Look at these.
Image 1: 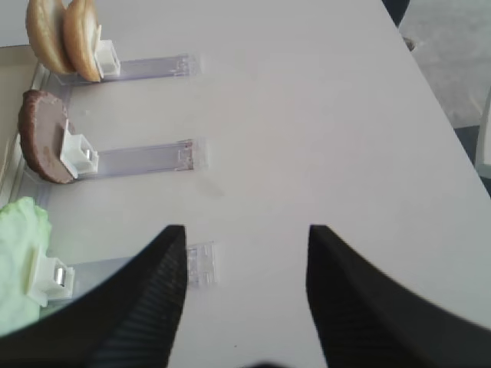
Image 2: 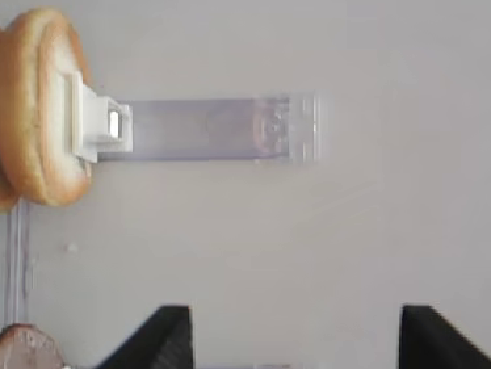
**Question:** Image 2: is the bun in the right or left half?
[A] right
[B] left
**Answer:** B

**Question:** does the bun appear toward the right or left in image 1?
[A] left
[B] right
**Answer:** A

